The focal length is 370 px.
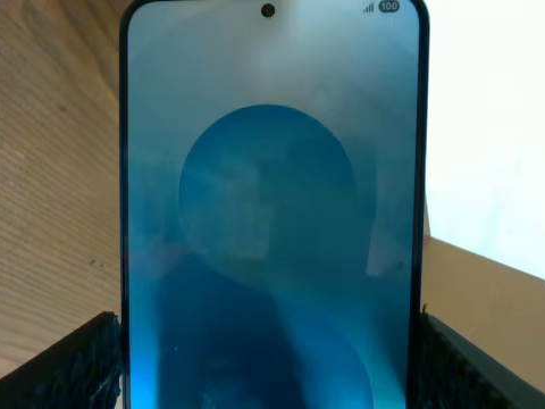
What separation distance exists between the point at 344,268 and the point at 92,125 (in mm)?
210

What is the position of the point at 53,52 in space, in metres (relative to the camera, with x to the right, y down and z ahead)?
(-0.124, -0.086, 0.206)

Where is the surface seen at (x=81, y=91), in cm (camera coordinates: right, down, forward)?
(-11.7, -6.9, 22.4)

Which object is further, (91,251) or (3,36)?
(91,251)

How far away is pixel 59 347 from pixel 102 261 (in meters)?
0.223

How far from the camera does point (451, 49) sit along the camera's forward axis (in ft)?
1.529

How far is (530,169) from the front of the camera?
548mm

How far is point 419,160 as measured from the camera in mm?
85

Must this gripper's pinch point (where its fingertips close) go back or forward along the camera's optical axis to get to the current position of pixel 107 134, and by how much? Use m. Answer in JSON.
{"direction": "forward", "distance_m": 0.151}

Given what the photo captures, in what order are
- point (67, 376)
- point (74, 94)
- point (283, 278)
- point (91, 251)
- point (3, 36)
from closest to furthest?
point (67, 376)
point (283, 278)
point (3, 36)
point (74, 94)
point (91, 251)

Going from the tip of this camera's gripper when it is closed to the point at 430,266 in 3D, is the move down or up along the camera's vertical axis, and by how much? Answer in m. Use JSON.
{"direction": "down", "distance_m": 0.112}

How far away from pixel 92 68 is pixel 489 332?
823 millimetres

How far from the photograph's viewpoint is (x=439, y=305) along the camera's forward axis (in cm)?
80.3

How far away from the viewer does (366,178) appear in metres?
0.085

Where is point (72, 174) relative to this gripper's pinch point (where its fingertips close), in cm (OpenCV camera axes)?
(-12.9, -5.3, 14.3)

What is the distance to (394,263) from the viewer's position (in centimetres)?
8.7

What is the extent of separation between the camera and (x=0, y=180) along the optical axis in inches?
8.25

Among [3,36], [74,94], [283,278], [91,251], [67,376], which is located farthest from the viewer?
[91,251]

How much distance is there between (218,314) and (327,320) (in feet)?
0.088

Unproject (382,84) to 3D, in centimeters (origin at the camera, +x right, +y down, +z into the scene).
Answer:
(2.5, -2.7, 8.3)

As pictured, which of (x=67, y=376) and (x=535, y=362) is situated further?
(x=535, y=362)

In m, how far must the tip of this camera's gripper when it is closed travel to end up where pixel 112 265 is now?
0.226

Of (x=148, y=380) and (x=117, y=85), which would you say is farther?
(x=117, y=85)

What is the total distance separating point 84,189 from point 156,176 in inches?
7.44

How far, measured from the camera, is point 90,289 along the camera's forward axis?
27.8 centimetres

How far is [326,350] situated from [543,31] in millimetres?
453

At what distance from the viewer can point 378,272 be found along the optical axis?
0.087 metres
